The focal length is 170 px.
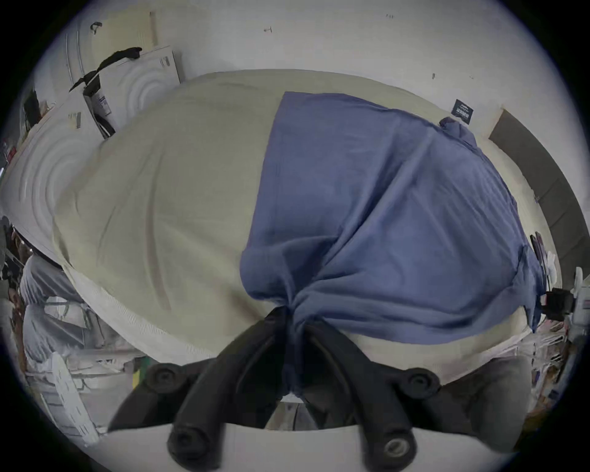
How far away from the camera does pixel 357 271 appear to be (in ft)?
0.53

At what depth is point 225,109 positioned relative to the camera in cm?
28.1

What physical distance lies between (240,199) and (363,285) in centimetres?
14.6

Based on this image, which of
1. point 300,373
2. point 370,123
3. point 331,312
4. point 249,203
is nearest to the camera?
point 300,373

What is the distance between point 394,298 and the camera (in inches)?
5.90

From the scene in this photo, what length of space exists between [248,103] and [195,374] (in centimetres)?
42.6

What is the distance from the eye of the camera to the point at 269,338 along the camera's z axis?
0.07 meters

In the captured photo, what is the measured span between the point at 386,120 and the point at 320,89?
229 millimetres

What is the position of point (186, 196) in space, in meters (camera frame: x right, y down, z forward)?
(-0.121, -0.045, 0.167)

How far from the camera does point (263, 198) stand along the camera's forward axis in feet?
0.56

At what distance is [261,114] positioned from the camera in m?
0.26

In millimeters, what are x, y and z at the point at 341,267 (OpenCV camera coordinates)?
(44, 29, 160)

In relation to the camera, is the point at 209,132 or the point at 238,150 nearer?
the point at 238,150

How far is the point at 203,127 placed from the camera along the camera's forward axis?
0.24m

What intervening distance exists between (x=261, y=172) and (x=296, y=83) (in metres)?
0.46

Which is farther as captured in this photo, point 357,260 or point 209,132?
point 209,132

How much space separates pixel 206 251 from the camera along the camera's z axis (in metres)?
0.14

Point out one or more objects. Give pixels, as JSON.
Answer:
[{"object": "shirt", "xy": [382, 197]}]
